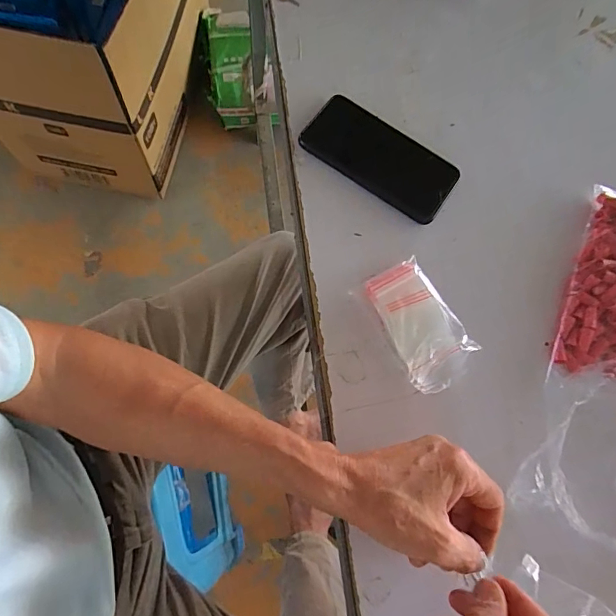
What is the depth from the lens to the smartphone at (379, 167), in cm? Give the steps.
Opposite edges: (312, 118), (444, 202)
Actual size across the line of sight ≈ 15.9 cm
Size in pixels = √((444 − 312)² + (202 − 118)²) = 156 px
Focal length ≈ 440 px
Depth = focal length × actual size ÷ size in pixels = 440 × 15.9 ÷ 156 = 44.8 cm
